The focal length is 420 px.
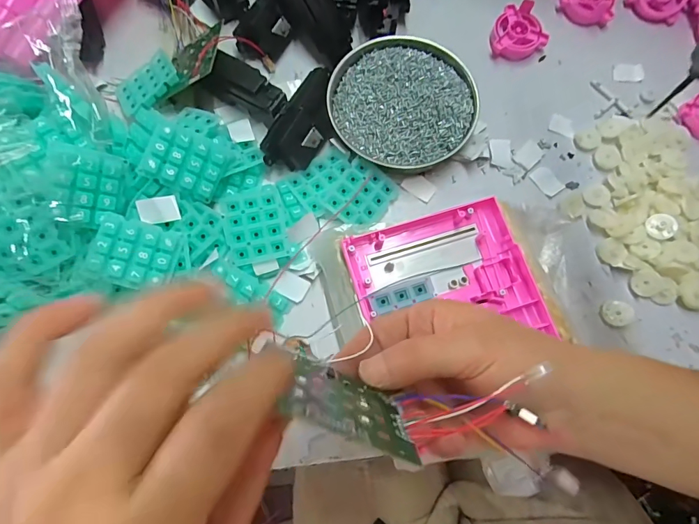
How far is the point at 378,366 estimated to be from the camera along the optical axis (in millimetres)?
204

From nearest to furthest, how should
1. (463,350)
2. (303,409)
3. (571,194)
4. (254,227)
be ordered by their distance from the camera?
(303,409), (463,350), (254,227), (571,194)

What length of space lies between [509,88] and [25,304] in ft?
1.507

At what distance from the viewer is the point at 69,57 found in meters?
0.315

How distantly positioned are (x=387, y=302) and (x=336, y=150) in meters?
0.156

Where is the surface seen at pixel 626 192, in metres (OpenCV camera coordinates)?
(0.253, -0.064, 0.381)

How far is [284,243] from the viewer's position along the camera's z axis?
345 millimetres

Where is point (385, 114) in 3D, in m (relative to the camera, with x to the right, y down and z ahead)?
(0.035, -0.141, 0.398)

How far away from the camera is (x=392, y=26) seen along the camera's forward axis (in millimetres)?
412

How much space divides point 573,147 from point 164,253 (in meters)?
0.379

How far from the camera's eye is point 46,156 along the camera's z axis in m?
0.294

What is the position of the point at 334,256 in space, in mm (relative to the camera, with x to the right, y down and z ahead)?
(-12, -5, 336)

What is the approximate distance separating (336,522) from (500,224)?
0.299 metres

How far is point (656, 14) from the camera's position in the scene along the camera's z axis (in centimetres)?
43.2

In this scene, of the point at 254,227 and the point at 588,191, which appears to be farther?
the point at 588,191

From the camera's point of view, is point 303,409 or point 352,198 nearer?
point 303,409

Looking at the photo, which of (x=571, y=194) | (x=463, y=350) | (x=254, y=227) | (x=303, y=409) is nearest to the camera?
(x=303, y=409)

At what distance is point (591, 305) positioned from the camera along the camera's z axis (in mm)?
361

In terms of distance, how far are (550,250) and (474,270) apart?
0.082m

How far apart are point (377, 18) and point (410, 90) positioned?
8.6 centimetres

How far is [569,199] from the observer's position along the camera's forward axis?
1.254 ft

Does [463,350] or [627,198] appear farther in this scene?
[627,198]

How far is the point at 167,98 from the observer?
1.270 ft
